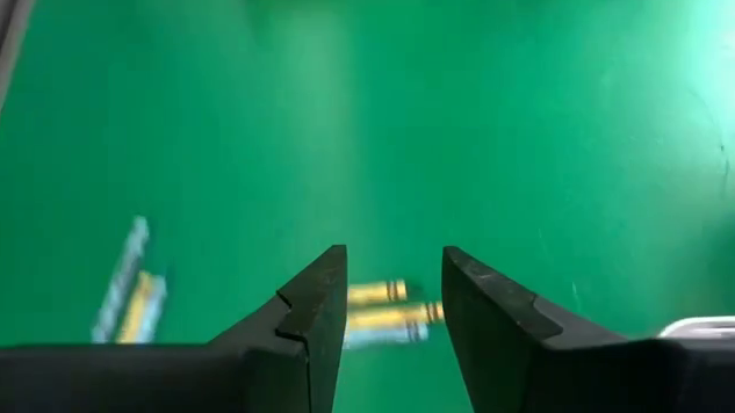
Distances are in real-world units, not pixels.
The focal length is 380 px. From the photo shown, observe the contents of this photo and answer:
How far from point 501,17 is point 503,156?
131 millimetres

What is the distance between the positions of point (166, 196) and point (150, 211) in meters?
0.01

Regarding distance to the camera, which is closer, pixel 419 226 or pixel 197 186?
pixel 419 226

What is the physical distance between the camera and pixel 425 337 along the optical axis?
0.22 m

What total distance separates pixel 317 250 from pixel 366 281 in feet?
0.12

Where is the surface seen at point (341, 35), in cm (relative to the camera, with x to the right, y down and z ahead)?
(-2.1, -14.4, 31.3)

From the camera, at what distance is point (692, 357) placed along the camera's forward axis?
0.117ft

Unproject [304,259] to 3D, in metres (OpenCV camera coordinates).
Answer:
(-0.041, 0.034, 0.244)

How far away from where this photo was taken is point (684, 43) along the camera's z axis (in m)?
0.29

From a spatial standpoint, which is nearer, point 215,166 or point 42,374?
point 42,374

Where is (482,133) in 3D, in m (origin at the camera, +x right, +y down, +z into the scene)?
(0.083, -0.052, 0.271)

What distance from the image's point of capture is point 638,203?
0.25 meters

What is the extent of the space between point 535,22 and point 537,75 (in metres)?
0.06

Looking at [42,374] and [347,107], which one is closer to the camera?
[42,374]

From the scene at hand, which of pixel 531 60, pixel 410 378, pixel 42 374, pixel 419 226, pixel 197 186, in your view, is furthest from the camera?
pixel 531 60

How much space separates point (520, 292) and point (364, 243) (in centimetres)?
17.3

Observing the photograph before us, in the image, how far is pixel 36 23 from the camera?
0.34 m

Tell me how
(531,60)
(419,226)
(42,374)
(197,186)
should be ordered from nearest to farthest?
1. (42,374)
2. (419,226)
3. (197,186)
4. (531,60)

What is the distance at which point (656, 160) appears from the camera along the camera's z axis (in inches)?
10.10

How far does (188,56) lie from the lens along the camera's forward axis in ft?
1.03

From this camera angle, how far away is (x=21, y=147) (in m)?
0.29

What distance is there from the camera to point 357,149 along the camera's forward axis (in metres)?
0.27

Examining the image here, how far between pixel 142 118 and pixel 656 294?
14.85 inches
